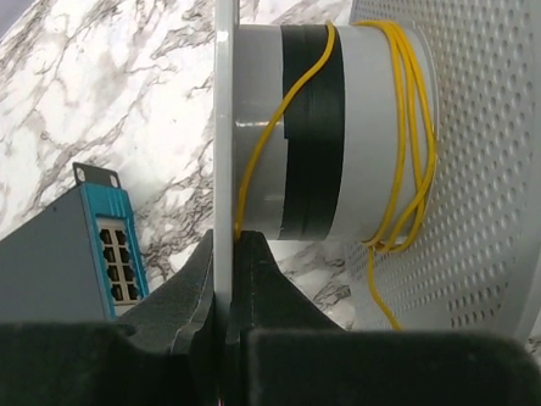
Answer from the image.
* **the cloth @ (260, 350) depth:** No cloth in view.
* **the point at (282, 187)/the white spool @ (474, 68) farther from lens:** The point at (282, 187).
